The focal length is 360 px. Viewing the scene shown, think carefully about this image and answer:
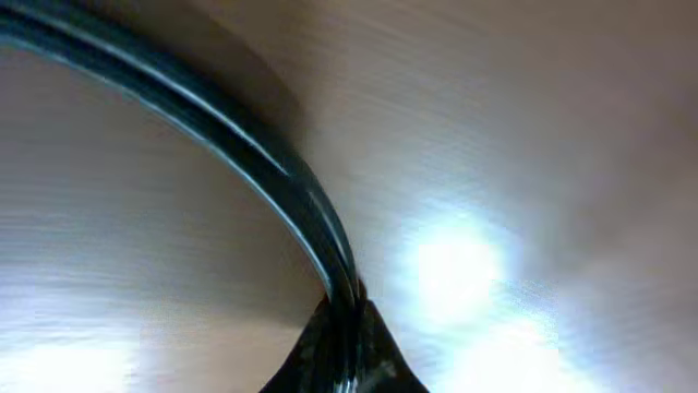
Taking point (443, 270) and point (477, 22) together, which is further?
point (443, 270)

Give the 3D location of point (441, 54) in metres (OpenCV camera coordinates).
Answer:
(0.019, -0.028, 0.070)

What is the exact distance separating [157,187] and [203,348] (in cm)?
4.9

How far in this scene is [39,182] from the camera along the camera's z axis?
0.072m

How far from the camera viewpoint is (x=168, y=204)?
0.254ft

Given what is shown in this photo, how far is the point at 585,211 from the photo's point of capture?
9.2cm

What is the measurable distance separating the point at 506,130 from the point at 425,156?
19 mm

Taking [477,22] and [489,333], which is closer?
[477,22]

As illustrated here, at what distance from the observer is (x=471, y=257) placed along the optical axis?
94 millimetres

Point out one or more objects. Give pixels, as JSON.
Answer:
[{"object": "black cable", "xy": [235, 143]}]

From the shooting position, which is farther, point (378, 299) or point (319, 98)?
point (378, 299)

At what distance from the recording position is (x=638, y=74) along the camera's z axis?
0.077 meters

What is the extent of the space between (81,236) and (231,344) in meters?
0.046

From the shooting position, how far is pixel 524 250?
0.313ft

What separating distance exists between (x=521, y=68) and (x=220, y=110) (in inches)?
2.44

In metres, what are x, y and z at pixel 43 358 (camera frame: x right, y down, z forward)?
(-0.079, 0.043, 0.092)

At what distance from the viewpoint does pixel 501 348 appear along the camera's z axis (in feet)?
0.369

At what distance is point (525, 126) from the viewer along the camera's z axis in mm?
80
